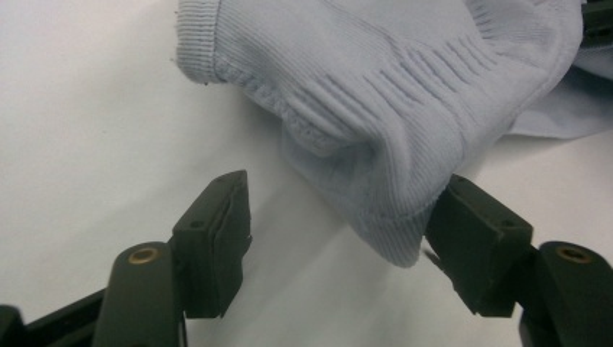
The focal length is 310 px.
The spot at pixel (272, 142) is how far from the spot at pixel (54, 93)? In centimeters, please.
approximately 9.4 centimetres

Determine whether the spot at pixel (93, 201) is located at a distance greater than 9.2 centimetres from the camera. (Y/N)
Y

Looking at this photo, what's the depth of the spot at pixel (58, 275)? In centimeters, please.
approximately 10.5 centimetres

Tell me the distance between the spot at pixel (489, 93) and the spot at pixel (365, 289). In centimeters, please.
approximately 8.6 centimetres

Can you measure the spot at pixel (58, 275) to the spot at pixel (93, 201)? In centimeters, please.
approximately 2.7 centimetres

